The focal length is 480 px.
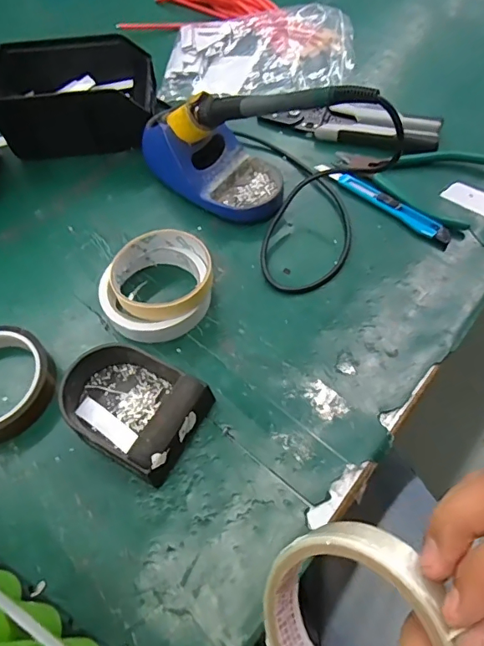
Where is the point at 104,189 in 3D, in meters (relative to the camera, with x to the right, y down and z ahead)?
(-0.145, -0.141, 0.505)

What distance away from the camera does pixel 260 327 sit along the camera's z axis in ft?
1.324

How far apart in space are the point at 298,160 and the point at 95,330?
0.890 ft

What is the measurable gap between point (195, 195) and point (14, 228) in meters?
0.185

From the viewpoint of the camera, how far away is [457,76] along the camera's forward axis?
57.3 centimetres

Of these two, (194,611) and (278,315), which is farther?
(278,315)

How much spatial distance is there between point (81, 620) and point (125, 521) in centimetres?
6.0

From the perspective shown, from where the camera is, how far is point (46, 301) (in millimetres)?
435

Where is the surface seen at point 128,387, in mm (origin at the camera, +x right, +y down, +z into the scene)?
(-89, 50, 378)

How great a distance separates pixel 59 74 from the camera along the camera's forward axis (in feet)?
1.858

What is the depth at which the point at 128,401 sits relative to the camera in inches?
14.47

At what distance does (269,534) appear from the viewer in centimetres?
32.0

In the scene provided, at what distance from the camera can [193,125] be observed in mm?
423

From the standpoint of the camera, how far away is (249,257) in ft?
1.449

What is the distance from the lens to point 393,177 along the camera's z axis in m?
0.476

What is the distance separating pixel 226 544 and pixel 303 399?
11.6 centimetres

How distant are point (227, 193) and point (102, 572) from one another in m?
0.343

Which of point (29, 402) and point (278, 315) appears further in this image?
point (278, 315)

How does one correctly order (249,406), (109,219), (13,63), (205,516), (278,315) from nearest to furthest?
(205,516) < (249,406) < (278,315) < (109,219) < (13,63)

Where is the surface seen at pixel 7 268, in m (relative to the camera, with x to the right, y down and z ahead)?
(-0.223, -0.052, 0.458)

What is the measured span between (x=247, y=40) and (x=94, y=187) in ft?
0.888

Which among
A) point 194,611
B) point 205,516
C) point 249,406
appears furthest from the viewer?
point 249,406

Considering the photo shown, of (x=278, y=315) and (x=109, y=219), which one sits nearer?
(x=278, y=315)
